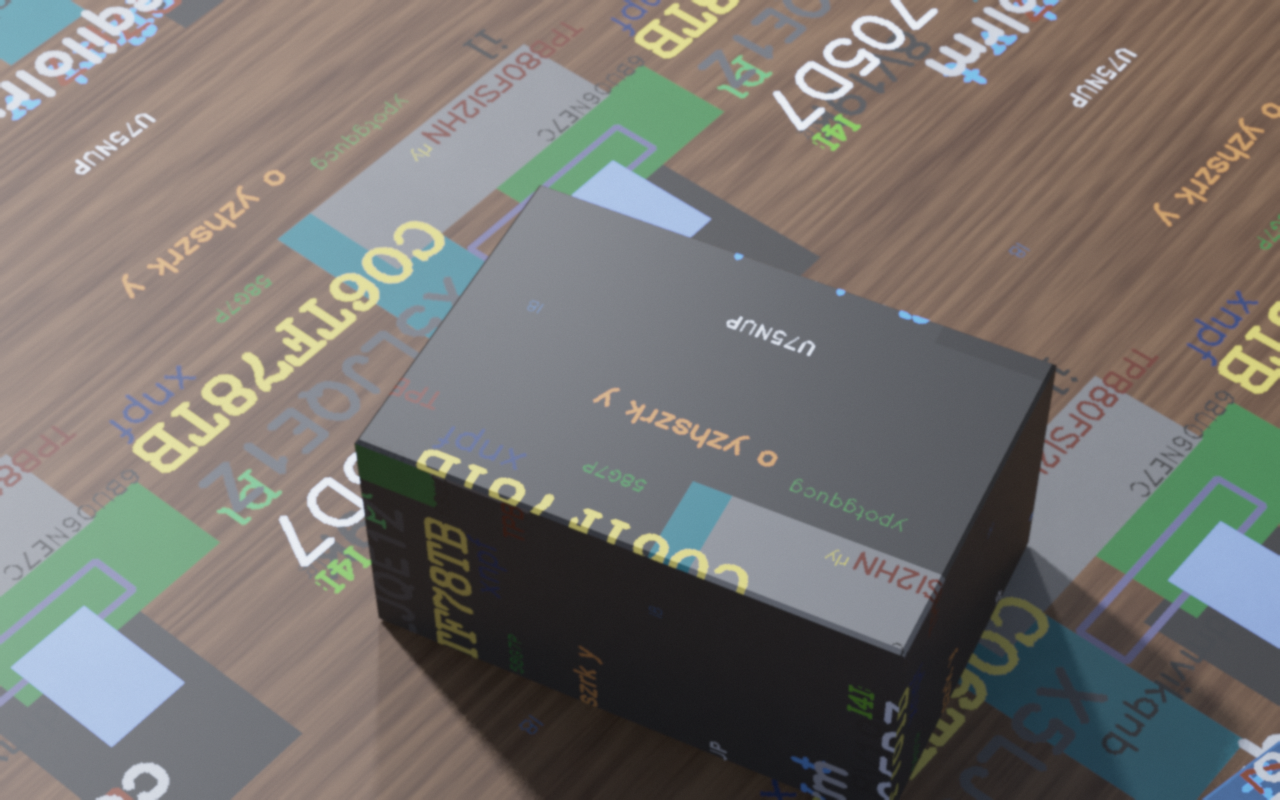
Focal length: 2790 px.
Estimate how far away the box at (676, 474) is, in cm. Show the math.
Physical size ~ 13.1 cm
Edges: (409, 366), (996, 605)
Apparent size = sqrt((996 - 409)**2 + (605 - 366)**2) = 634 px
Distance = focal length * physical size / apparent size = 2790 * 13.1 / 634 = 57.6 cm
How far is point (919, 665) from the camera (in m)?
0.527
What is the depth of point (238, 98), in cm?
69.1
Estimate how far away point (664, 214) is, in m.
0.664
